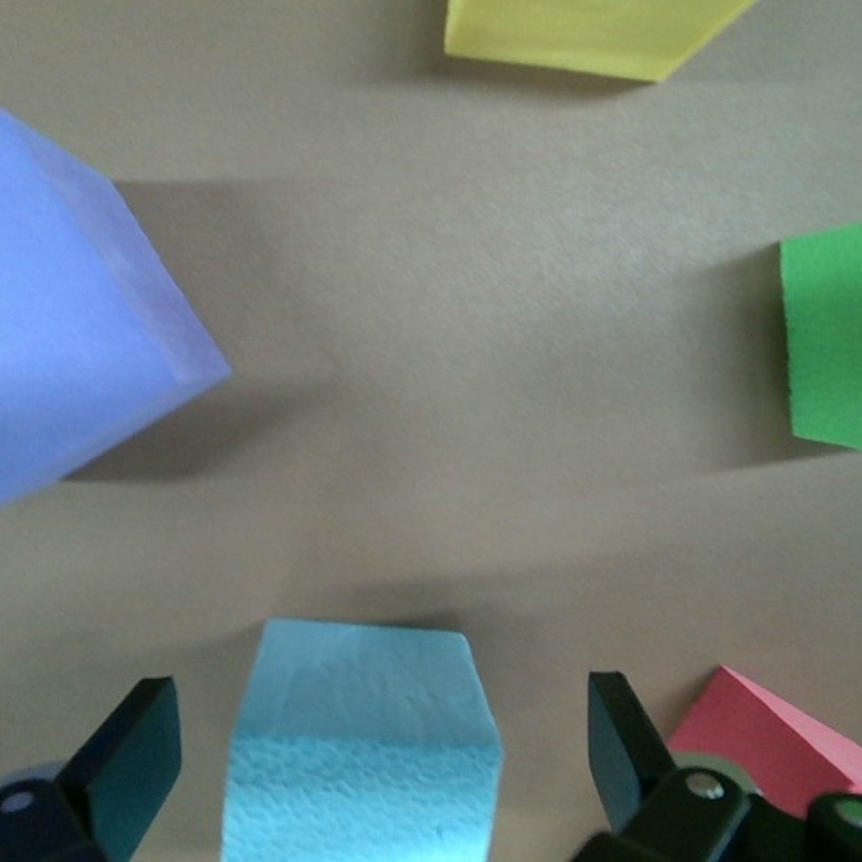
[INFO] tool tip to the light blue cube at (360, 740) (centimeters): 1.4
